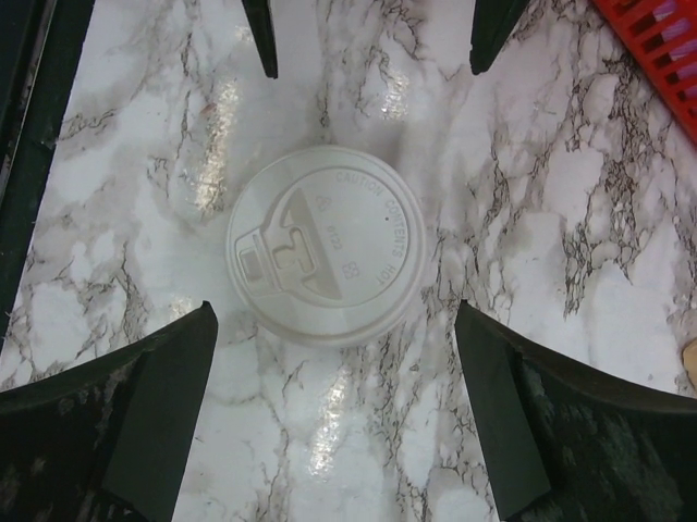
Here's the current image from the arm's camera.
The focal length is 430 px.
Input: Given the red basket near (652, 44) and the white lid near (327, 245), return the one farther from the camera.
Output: Farther: the red basket
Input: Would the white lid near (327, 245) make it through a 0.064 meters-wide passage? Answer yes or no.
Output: no
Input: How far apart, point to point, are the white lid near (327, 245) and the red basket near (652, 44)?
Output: Looks like 11.3 inches.
